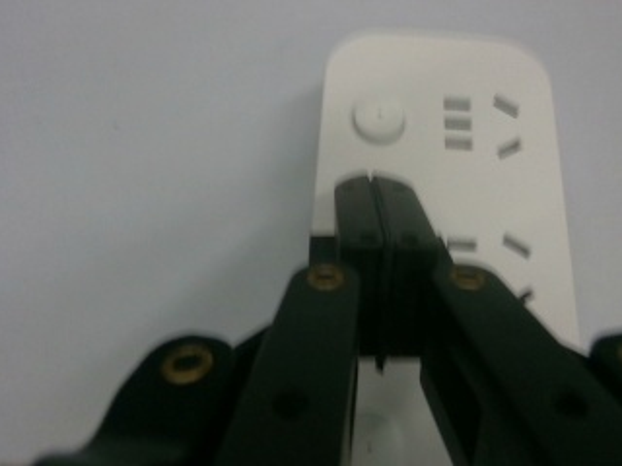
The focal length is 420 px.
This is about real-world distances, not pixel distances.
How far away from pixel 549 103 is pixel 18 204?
0.564ft

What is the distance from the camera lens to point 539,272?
10.2cm

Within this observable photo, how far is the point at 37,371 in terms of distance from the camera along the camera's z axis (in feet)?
0.430

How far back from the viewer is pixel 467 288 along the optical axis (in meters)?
0.073

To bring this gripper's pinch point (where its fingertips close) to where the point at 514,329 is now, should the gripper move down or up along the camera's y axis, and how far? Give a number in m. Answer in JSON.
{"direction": "down", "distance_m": 0.019}

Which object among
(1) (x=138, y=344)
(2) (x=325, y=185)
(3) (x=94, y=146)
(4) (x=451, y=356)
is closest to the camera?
(4) (x=451, y=356)

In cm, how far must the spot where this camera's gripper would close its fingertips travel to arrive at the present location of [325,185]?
1.2

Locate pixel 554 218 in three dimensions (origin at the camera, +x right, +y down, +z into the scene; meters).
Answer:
(0.064, -0.004, 0.106)

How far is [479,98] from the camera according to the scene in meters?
0.117

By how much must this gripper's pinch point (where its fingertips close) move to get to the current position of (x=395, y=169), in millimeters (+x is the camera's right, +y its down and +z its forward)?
(10, -12, 5)

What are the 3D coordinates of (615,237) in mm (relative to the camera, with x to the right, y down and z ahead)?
(104, 2, 136)

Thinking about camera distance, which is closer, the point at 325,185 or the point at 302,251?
the point at 325,185

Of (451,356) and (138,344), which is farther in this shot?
(138,344)

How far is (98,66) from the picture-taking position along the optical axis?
6.48 inches

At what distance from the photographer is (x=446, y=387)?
7.1 centimetres

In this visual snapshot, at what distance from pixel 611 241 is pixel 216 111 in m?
0.146

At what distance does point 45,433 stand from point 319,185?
0.347ft

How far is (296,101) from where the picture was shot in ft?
0.511

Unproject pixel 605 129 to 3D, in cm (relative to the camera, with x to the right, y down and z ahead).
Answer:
(11.0, -3.9, 14.9)

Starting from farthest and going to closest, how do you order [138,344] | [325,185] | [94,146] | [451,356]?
[94,146], [138,344], [325,185], [451,356]

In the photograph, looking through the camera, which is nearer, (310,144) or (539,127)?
(539,127)

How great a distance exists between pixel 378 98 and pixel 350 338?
3.06 inches

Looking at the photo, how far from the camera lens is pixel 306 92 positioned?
0.157 metres

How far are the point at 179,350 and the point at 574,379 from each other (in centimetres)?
5.6

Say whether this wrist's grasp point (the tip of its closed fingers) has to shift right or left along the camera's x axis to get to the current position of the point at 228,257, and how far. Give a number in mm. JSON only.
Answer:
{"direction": "left", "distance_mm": 39}

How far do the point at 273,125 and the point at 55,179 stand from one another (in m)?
0.077

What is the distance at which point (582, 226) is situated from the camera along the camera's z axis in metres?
0.138
